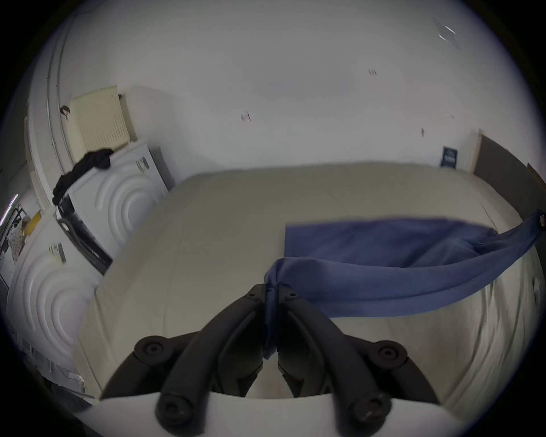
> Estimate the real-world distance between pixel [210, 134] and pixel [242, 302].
~90.9 cm.
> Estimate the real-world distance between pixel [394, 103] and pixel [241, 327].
~98.3 cm.
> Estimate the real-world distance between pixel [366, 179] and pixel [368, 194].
~11.2 cm.
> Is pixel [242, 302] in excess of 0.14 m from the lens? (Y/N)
N.
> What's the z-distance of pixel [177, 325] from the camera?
~23.6 cm.
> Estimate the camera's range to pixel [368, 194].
~46.4 cm.
